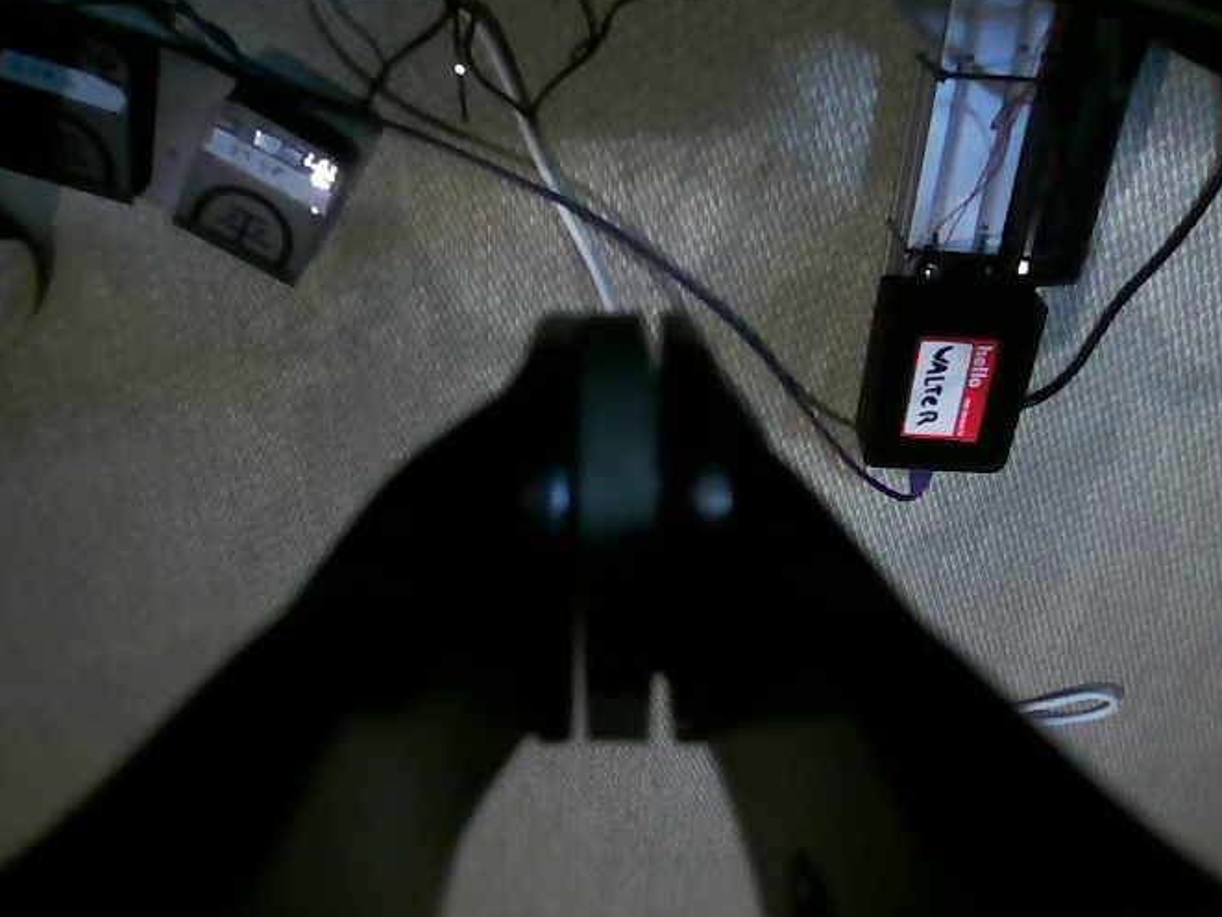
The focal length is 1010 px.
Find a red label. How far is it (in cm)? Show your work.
Location: (956, 383)
Endpoints: (940, 438), (960, 339)
Size in the image = √((960 − 940)² + (438 − 339)²) = 101 px
Actual size ≈ 6.8 cm
Distance from the camera = focal length × actual size / size in the image = 1010 × 6.8 / 101 = 68.0 cm
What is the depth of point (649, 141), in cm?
67.9
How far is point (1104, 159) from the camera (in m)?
0.563
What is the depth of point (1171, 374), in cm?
73.5
